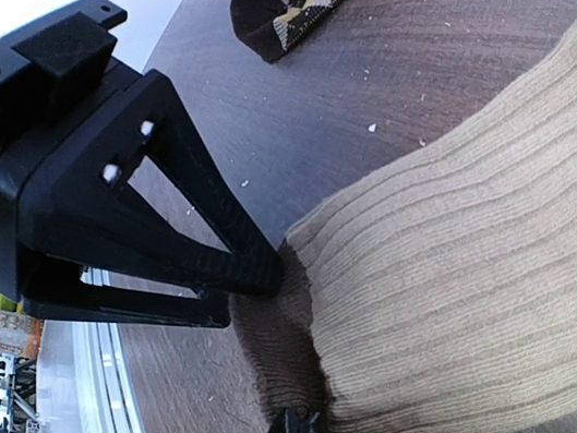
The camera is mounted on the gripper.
I want to know how far the surface at column 451, row 115 is from the camera. Measure in inches. No need to be exact. Don't use digits.
four inches
How far is the surface at column 61, row 190 from me, looking through this camera, in inches? No need to be exact. Don't use digits.
three inches
How much distance separates the camera from the surface at column 132, row 363, in inches? No need to be exact. Don't use digits.
nine inches
distance from camera to the surface at column 5, row 310, in inches? No need to be exact. Don't use digits.
twenty-six inches
How much is the distance from the surface at column 451, row 115 to the surface at column 245, row 36, in inches? No need to be exact. Don't use digits.
five inches
For this photo, is the surface at column 291, row 353 or the surface at column 245, row 36 closer to the camera?
the surface at column 291, row 353
